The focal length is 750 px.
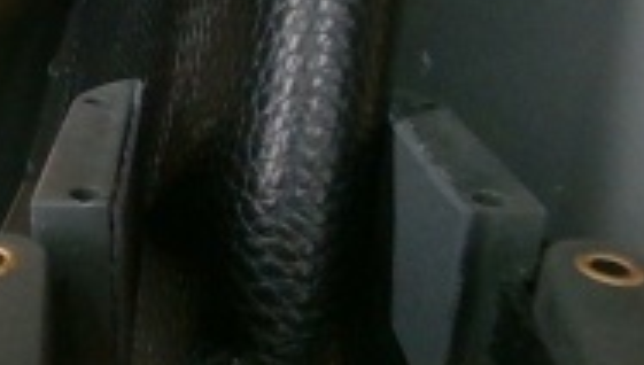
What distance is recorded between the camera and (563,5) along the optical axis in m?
0.14

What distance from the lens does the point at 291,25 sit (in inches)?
3.62

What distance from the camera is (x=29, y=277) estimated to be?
0.07 metres

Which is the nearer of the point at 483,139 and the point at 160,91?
the point at 160,91

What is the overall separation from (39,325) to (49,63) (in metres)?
0.12

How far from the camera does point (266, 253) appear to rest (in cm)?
9.1

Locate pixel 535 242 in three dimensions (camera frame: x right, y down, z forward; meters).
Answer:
(0.020, 0.005, 0.078)

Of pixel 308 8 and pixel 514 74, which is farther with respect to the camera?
pixel 514 74

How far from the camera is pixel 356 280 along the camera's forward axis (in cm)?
9.6

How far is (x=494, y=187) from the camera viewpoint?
0.08 metres

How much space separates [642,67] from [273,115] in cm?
6.9

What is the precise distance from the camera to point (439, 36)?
0.15 meters

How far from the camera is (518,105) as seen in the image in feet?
0.45

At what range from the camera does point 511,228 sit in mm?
77

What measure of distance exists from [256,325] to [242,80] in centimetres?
3.0

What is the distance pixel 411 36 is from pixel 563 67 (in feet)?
0.10

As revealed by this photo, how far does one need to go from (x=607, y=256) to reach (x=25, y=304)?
0.178 ft

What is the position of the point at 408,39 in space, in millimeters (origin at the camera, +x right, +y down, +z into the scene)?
(16, -28, 151)

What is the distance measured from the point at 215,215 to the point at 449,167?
0.03 metres

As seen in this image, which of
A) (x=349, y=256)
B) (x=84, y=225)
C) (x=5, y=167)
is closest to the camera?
(x=84, y=225)

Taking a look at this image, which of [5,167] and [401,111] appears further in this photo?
[5,167]

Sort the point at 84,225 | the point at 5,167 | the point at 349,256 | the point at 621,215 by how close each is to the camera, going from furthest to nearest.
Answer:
1. the point at 5,167
2. the point at 621,215
3. the point at 349,256
4. the point at 84,225

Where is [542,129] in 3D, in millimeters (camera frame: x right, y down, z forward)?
(37, -10, 136)
